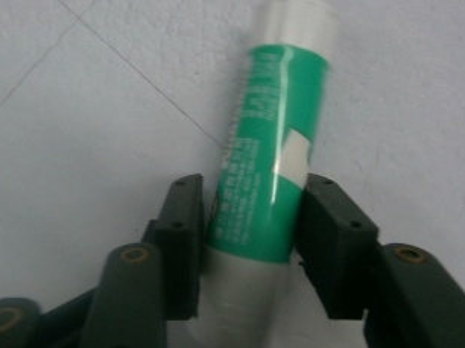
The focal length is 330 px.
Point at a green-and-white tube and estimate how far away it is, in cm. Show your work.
Pixel: (265, 163)
Edges: (222, 165), (304, 182)
Apparent span = √((304 − 222)² + (182 − 165)²) = 84 px
Real span ≈ 2.1 cm
Depth = focal length × real span ÷ apparent span = 330 × 2.1 ÷ 84 = 8.2 cm
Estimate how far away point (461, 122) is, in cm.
11.6
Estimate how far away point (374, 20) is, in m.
0.115
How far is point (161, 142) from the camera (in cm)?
11.6
